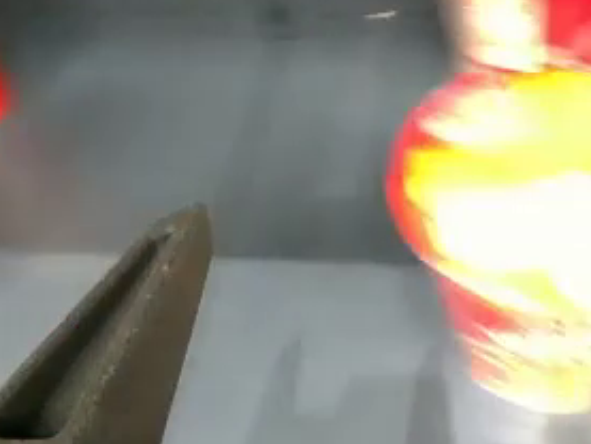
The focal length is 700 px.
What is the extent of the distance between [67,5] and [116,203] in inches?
6.31

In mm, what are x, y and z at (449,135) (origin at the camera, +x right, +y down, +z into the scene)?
(51, -29, 229)

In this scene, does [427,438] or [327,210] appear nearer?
[427,438]

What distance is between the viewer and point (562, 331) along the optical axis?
0.647 ft

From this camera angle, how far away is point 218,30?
47.6 centimetres

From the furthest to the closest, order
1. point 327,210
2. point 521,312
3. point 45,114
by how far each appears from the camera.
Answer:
point 45,114 > point 327,210 > point 521,312

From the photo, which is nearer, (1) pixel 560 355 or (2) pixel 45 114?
(1) pixel 560 355

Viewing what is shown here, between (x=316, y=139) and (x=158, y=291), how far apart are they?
0.993 feet

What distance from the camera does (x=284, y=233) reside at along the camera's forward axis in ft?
1.185

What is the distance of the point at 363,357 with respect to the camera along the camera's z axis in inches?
12.03

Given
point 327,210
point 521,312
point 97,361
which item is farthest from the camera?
point 327,210

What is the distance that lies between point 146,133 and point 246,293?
0.136 metres

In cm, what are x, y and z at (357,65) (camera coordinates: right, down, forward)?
(3.9, -9.6, 43.2)

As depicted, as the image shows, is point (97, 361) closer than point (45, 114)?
Yes

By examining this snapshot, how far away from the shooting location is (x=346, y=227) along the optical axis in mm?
354

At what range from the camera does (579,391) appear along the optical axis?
25.6cm

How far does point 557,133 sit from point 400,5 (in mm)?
251

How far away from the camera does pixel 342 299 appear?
32.8cm

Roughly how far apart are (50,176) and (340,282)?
0.610 ft

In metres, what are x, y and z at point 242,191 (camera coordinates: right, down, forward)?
(-0.026, -0.016, 0.386)

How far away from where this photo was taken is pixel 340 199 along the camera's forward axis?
1.206ft

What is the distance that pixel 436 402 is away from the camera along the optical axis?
28.4 centimetres

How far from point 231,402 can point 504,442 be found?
0.117 metres
